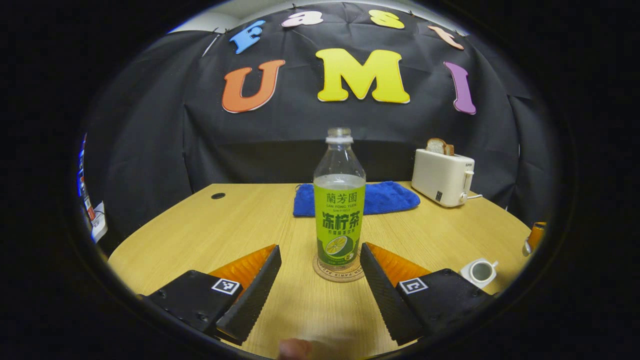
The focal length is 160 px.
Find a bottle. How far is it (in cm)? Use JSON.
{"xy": [338, 174], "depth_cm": 15.5}
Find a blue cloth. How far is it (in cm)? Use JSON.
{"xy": [390, 198], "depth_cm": 38.6}
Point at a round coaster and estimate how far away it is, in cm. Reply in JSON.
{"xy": [350, 274], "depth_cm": 17.5}
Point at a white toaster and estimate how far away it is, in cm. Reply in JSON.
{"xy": [443, 171], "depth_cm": 32.9}
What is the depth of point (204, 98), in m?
0.495
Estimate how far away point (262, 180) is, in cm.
59.5
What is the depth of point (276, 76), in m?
0.464
